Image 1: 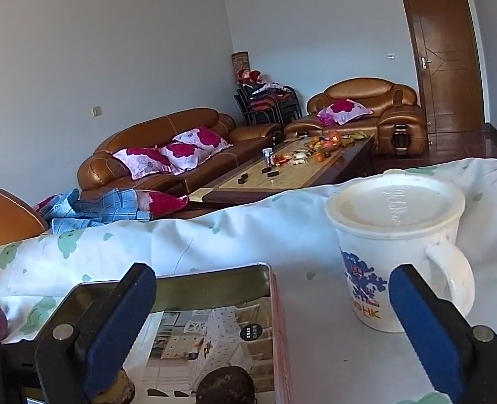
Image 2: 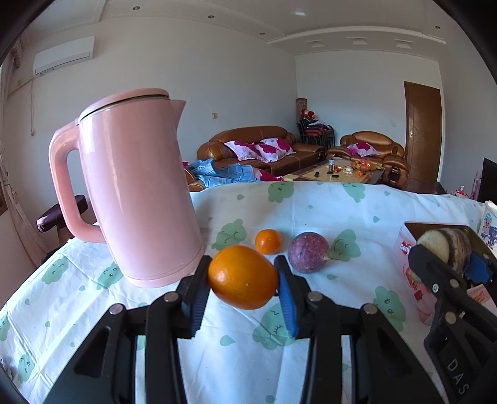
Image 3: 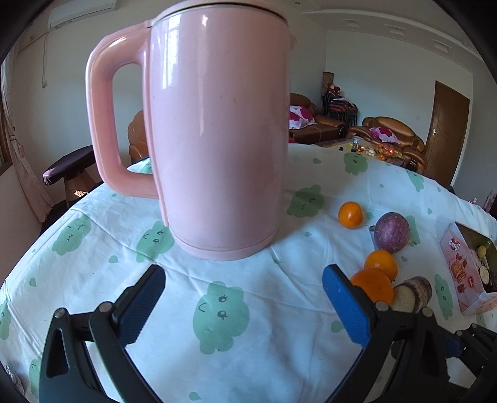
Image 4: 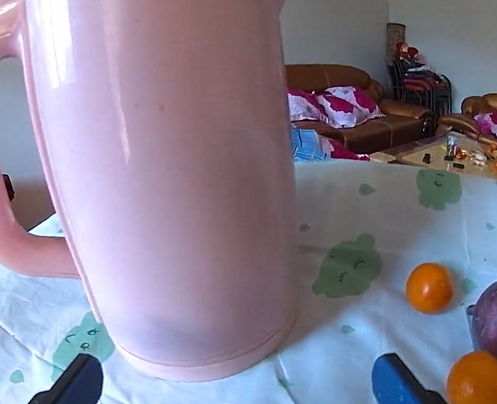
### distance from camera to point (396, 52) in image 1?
3.36 metres

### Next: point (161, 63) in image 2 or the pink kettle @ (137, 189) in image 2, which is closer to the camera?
the pink kettle @ (137, 189) in image 2

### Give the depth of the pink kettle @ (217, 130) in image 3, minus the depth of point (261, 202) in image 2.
-0.19 metres

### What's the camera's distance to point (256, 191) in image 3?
0.16 metres

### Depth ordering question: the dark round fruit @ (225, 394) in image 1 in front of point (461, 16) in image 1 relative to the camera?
yes

